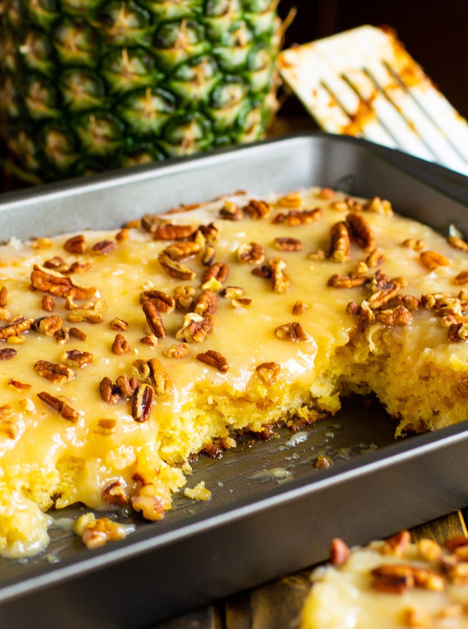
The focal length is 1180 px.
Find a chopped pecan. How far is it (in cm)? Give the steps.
Location: (59, 284)
Edges: (31, 275), (93, 296)
Size in pixels = sqrt((93 - 31)^2 + (296 - 275)^2) = 65 px
Actual size ≈ 2.7 cm
Depth = focal length * actual size / size in pixels = 1180 * 2.7 / 65 = 49.0 cm
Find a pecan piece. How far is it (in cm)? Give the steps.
Location: (59, 406)
Edges: (38, 393), (77, 419)
Size in pixels = sqrt((77 - 38)^2 + (419 - 393)^2) = 47 px
Actual size ≈ 1.7 cm
Depth = focal length * actual size / size in pixels = 1180 * 1.7 / 47 = 42.7 cm
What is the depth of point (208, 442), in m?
0.473
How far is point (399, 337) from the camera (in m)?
0.479
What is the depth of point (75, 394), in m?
0.439
